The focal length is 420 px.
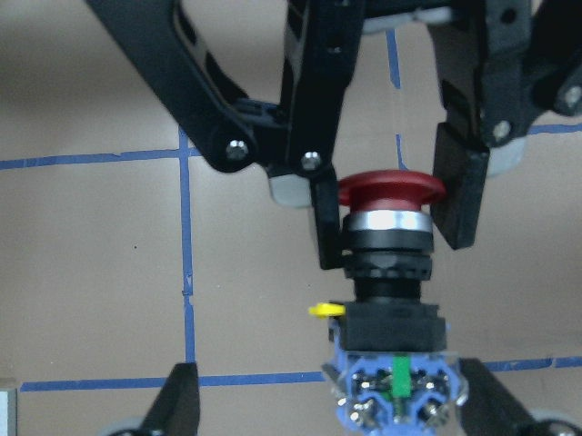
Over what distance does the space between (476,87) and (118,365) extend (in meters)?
0.45

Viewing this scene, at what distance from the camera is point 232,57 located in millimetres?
480

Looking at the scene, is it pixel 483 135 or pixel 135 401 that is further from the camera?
pixel 135 401

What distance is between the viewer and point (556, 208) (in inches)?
17.45

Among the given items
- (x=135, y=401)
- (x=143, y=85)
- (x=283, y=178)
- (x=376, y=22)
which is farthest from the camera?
(x=143, y=85)

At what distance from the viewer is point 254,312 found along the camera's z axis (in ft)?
1.47

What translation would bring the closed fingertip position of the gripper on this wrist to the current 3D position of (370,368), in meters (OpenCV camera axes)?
(0.013, -0.009, -0.023)

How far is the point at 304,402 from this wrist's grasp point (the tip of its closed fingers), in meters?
0.30

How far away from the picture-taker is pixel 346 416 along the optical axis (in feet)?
0.47

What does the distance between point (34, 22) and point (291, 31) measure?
21.01 inches

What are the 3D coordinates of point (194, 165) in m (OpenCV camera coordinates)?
(-0.109, -0.058, 0.467)

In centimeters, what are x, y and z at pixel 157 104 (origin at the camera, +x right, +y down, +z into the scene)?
(-15.2, -12.8, 47.7)

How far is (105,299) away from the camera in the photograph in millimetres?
456

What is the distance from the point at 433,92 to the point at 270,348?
0.33 metres

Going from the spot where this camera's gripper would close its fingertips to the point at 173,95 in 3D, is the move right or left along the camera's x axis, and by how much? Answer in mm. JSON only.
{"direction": "left", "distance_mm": 39}

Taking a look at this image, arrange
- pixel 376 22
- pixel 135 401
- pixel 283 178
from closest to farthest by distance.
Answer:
1. pixel 376 22
2. pixel 283 178
3. pixel 135 401

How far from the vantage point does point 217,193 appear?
1.519 ft

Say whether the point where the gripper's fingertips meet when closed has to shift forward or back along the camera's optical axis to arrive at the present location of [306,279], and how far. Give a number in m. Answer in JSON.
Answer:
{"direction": "forward", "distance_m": 0.288}

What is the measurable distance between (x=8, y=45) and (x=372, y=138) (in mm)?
438

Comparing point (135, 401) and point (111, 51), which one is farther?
point (111, 51)

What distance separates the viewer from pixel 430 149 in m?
0.46

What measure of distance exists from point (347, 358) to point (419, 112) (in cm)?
37.8

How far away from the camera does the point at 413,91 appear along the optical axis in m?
0.47

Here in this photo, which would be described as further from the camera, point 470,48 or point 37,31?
point 37,31

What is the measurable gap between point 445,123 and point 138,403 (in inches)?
17.12

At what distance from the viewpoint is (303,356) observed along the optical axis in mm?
440

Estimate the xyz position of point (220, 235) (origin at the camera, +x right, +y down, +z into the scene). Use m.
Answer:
(-0.078, 0.019, 0.458)
